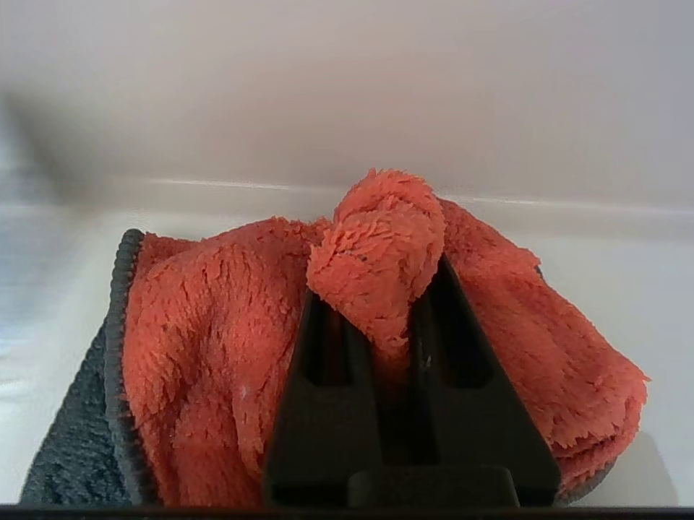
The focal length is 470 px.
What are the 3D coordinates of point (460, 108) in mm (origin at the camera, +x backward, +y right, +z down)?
(-169, 40, -54)

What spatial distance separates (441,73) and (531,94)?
0.033 metres

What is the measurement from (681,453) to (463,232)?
3.31 inches

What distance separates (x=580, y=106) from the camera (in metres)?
0.166

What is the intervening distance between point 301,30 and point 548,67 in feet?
0.266

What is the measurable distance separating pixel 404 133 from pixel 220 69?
0.069 m

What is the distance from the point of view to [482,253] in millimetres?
136

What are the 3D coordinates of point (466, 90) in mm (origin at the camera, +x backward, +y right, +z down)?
(-164, 41, -59)

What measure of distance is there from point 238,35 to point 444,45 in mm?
66

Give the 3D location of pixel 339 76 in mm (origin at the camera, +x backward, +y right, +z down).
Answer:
(-162, -3, -63)

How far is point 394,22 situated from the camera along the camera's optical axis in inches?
5.77

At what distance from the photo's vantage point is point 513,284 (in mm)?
130

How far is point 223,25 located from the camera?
5.88 inches

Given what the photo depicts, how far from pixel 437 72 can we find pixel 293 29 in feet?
0.161

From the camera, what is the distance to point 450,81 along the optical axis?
0.161 meters

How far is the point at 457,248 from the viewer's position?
0.136 meters

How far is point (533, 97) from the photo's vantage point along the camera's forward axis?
0.164 m

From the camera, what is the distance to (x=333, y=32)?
14.9cm
